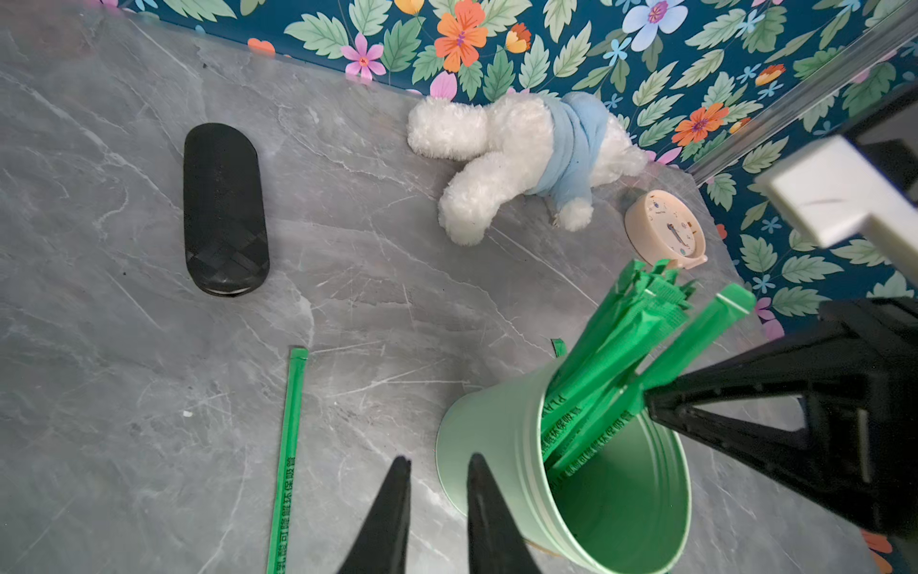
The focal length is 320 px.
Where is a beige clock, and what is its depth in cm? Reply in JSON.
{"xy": [661, 224], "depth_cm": 51.2}
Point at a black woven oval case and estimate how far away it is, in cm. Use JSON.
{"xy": [224, 208], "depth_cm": 27.4}
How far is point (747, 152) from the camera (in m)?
0.634
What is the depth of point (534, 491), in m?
0.161
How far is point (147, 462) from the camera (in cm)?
22.3
